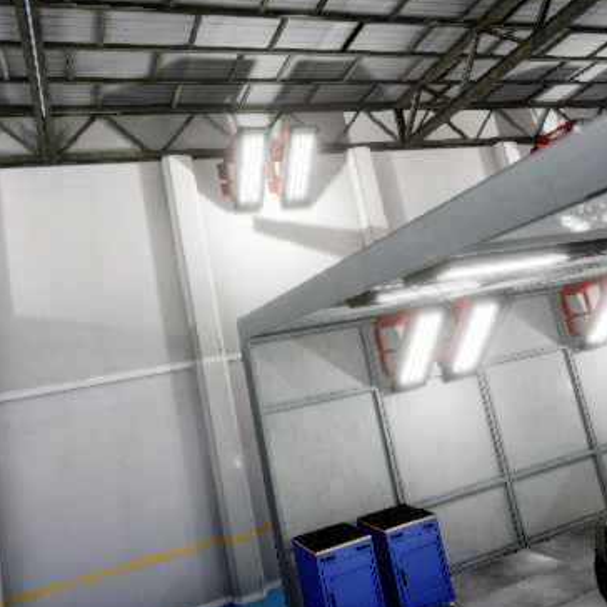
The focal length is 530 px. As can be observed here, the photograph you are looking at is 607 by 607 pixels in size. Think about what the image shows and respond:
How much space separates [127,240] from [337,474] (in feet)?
17.8

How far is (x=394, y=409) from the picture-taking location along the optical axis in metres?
8.63

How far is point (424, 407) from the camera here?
8842 mm

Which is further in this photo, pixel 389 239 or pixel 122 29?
pixel 122 29

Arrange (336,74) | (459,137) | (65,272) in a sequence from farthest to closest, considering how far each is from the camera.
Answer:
(459,137) > (336,74) > (65,272)

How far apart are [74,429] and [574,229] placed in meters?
7.90

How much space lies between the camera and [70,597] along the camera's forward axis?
826 cm

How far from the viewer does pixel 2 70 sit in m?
8.00

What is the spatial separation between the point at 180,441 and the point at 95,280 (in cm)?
319

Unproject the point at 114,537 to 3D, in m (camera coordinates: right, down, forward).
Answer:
(-3.11, 3.79, 8.63)

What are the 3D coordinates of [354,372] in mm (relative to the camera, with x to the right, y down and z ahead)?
(754, 1062, 8475)

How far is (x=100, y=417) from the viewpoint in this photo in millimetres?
8852

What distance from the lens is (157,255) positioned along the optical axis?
381 inches

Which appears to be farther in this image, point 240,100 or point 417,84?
point 417,84

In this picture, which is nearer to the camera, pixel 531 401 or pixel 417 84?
pixel 531 401

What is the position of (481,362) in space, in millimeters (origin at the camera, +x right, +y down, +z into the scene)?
(2848, 942, 9005)

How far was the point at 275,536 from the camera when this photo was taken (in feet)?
25.4

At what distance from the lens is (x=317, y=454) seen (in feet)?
26.3

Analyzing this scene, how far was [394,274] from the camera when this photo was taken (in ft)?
13.5

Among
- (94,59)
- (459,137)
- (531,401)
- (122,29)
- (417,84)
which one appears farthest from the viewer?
(459,137)

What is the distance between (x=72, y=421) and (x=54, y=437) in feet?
1.22

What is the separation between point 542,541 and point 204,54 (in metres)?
9.82

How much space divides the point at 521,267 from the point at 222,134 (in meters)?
7.53
